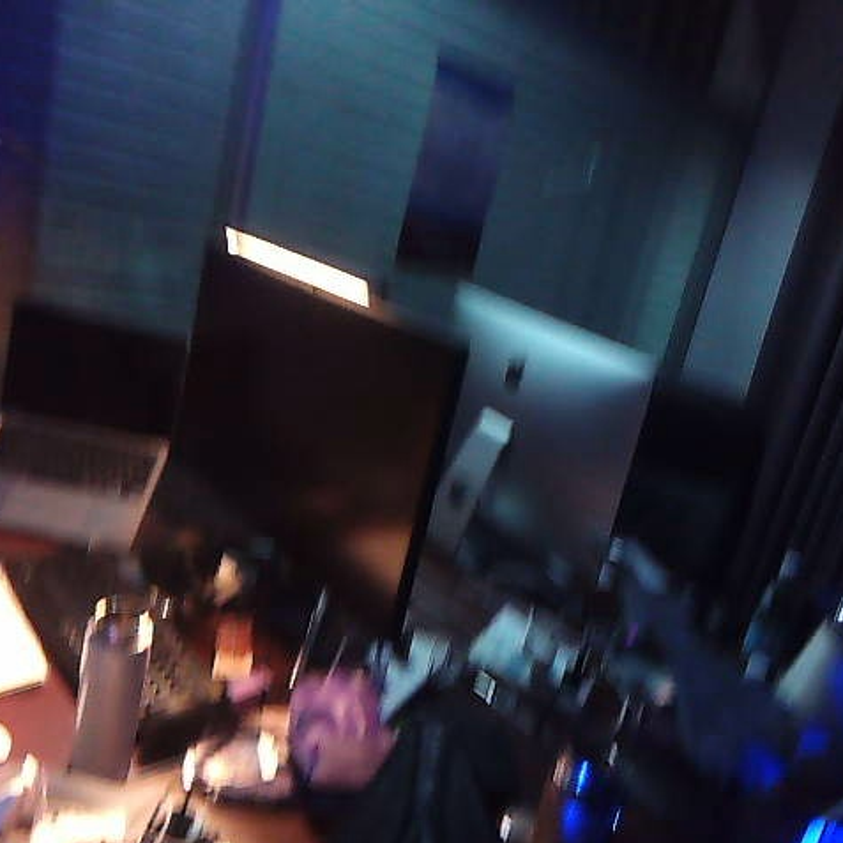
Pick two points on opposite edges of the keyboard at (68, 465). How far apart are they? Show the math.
Actual span ≈ 9.0 cm
Endpoints: (65, 483), (74, 436)
Span in the image = √((74 − 65)² + (483 − 436)²) = 48 px
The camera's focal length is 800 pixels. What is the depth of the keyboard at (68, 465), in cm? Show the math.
Depth = focal length × actual span ÷ span in the image = 800 × 9.0 ÷ 48 = 150.0 cm
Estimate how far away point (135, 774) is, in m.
0.937
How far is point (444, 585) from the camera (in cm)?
157.7
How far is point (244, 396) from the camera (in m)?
1.316
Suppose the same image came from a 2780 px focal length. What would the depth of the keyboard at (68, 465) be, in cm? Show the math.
Depth = focal length × actual span ÷ span in the image = 2780 × 9.0 ÷ 48 = 521.2 cm
